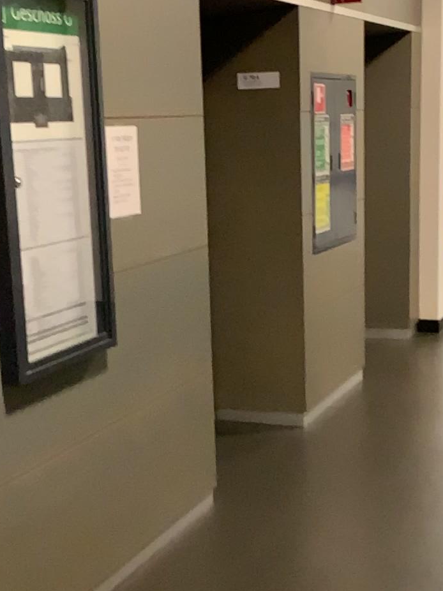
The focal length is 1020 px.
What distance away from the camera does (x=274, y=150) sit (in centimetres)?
499

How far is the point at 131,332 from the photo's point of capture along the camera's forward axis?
3.52 m

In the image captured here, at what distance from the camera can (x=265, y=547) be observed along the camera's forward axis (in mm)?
3780

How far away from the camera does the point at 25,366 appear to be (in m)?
2.94

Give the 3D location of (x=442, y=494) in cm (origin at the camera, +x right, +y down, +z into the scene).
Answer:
(92, 83, 421)

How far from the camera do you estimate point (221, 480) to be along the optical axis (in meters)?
4.48

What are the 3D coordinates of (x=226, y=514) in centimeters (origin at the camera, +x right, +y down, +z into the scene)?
(2, 88, 411)

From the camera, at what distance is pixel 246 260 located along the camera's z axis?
4989 mm

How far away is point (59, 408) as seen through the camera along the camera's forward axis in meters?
3.13

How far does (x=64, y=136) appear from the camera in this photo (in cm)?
308

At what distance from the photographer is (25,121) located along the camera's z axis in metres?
2.93

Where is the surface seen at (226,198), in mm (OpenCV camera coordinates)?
(27, -470, 4945)
